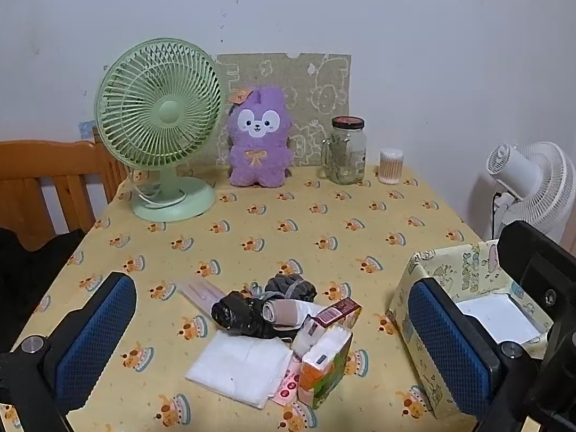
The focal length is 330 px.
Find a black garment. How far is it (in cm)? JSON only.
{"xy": [7, 278], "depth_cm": 61.9}
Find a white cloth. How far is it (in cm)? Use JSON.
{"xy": [241, 367], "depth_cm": 27.4}
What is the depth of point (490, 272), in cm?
33.2
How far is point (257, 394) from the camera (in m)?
0.250
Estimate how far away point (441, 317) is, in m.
0.084
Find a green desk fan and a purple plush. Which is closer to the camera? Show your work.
Green desk fan: pixel (159, 100), depth ≈ 46.0 cm
Purple plush: pixel (259, 124), depth ≈ 69.0 cm
Depths: 46.0 < 69.0
Closer: green desk fan
